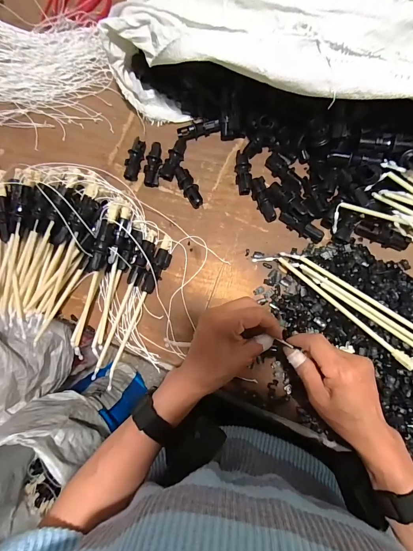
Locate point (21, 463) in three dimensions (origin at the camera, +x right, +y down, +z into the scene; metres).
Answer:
(-0.499, 0.507, 0.827)

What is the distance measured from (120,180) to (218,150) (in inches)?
6.42

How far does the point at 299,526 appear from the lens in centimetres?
21.4

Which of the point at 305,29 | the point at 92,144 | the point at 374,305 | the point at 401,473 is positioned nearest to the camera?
the point at 401,473

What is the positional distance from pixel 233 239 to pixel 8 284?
324 millimetres

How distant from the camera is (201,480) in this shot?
9.78 inches

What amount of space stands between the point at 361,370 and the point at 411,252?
0.726 ft

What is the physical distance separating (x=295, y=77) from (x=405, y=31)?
11.4 centimetres

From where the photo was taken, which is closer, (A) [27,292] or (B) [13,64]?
(A) [27,292]

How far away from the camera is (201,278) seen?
44.6cm

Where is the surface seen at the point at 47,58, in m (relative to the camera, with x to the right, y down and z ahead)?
(-0.275, -0.374, 0.529)

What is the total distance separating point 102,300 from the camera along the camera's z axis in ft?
1.465

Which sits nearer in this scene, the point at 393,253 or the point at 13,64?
the point at 393,253

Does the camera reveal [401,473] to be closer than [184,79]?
Yes

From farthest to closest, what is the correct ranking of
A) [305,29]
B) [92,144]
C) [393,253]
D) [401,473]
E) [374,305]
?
[92,144], [393,253], [374,305], [305,29], [401,473]

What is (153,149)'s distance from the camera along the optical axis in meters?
0.475

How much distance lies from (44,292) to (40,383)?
0.429 m

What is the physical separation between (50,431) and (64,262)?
1.148 feet

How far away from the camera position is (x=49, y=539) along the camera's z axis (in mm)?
252

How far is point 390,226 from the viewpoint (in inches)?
16.56

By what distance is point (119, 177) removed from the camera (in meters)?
0.489

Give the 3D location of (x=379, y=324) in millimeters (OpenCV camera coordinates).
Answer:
(215, 61, 381)

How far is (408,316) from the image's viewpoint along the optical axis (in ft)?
1.255
